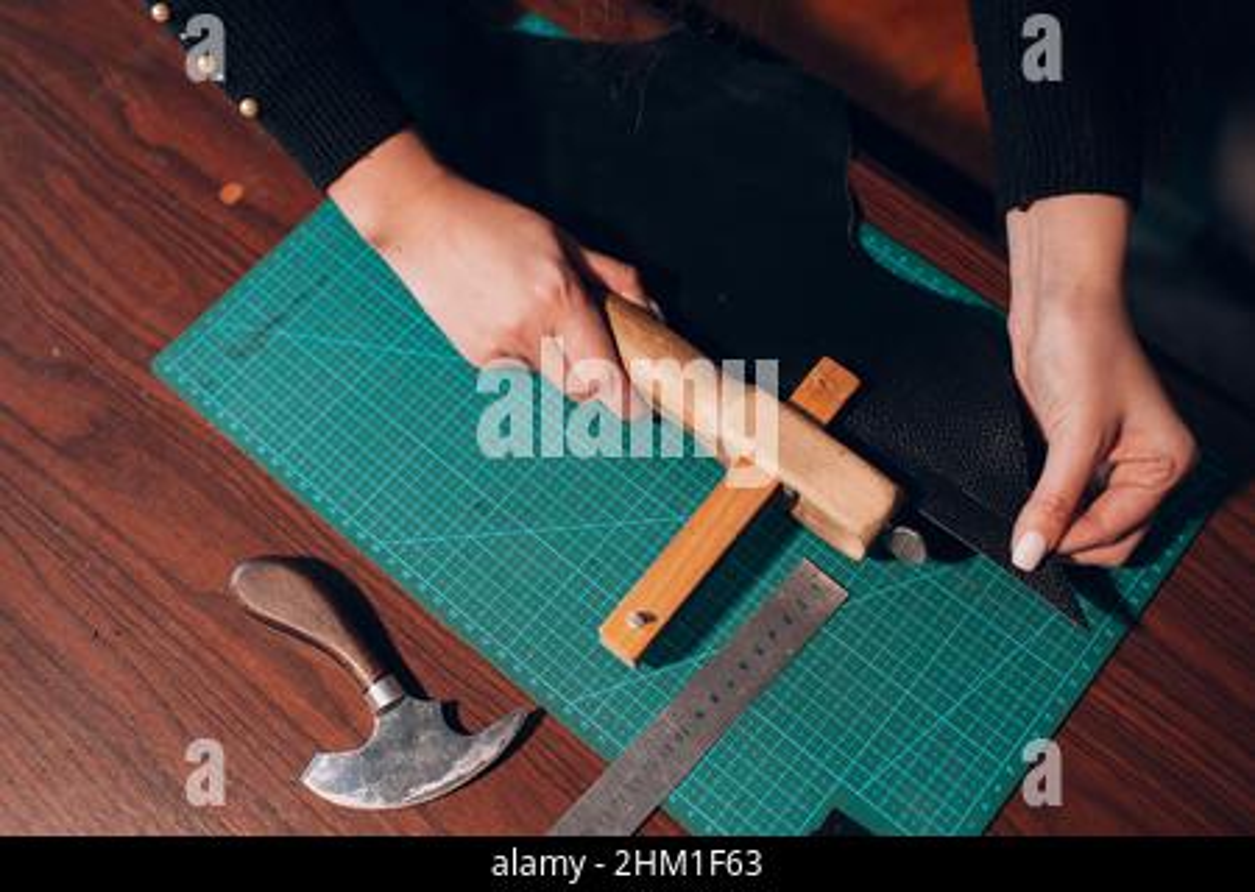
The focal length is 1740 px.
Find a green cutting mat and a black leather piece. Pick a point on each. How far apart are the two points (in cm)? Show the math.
Green cutting mat: pixel (601, 525), depth ≈ 76.4 cm
Black leather piece: pixel (743, 238), depth ≈ 78.8 cm
Offset in the image plane ≈ 14.4 cm
Depth offset = 78.8 − 76.4 = 2.4 cm
Straight-line distance = √(offset in the image plane² + depth offset²) = √(14.4² + 2.4²) = 14.6 cm
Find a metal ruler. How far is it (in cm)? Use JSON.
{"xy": [704, 709], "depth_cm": 73.5}
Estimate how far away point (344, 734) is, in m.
0.732
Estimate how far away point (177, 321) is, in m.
0.792
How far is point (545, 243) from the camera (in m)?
0.748
